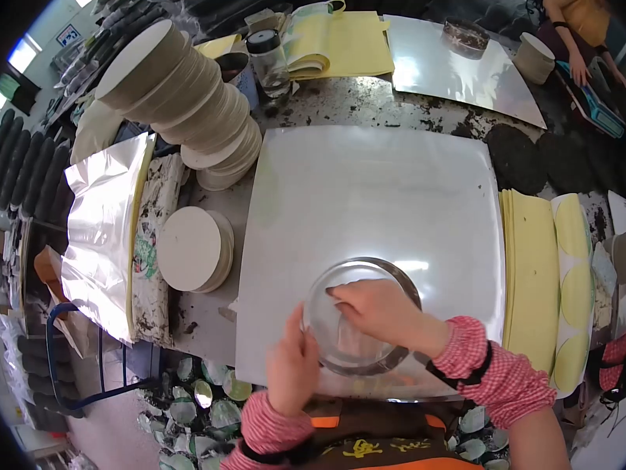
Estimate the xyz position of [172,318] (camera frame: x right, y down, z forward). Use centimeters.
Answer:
(-32.3, 18.4, 45.9)

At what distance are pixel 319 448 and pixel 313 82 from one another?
0.796 metres

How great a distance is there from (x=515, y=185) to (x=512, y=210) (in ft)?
0.280

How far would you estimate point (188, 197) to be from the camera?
52.4 centimetres

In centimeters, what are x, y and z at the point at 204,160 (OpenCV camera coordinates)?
(-20.9, -14.3, 41.3)

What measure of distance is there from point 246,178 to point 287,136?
141 mm

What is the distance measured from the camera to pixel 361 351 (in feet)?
1.430

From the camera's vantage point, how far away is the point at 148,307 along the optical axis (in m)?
0.415

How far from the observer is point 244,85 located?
463 mm

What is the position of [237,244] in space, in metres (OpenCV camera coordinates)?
(-0.149, 0.017, 0.462)

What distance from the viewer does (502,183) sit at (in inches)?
15.88

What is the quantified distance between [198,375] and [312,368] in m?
1.122

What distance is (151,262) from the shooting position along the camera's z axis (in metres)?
0.432

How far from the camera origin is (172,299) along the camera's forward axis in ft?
1.534

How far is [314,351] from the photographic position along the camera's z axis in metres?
0.288

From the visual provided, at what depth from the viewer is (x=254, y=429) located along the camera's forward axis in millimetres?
233
